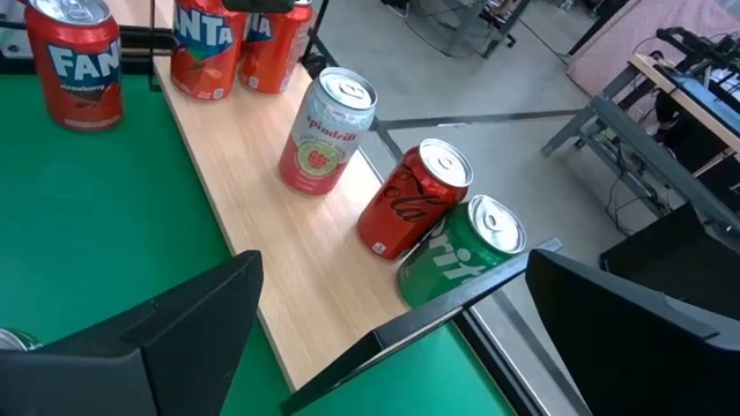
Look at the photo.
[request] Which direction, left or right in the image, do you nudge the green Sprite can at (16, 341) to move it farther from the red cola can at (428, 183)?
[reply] left
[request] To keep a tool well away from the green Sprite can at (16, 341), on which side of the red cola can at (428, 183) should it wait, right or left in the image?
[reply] right
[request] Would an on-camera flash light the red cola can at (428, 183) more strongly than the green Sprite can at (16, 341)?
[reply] no
